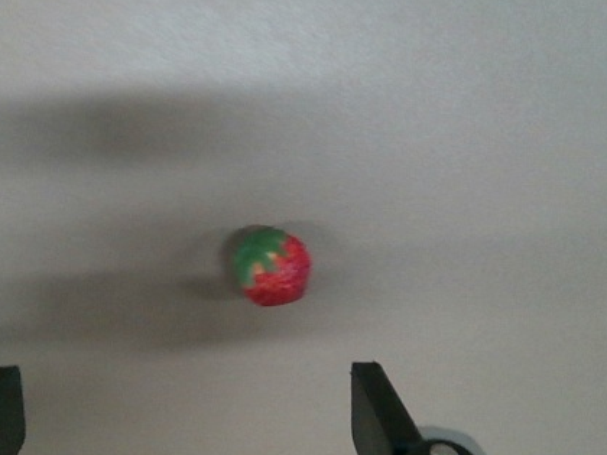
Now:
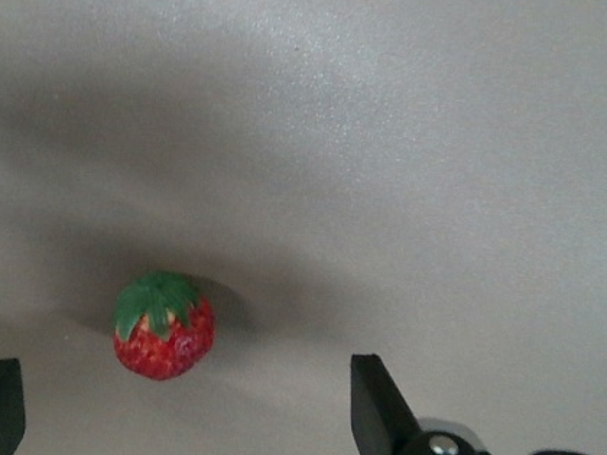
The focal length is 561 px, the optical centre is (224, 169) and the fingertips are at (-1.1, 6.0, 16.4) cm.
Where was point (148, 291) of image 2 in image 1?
[246, 248]
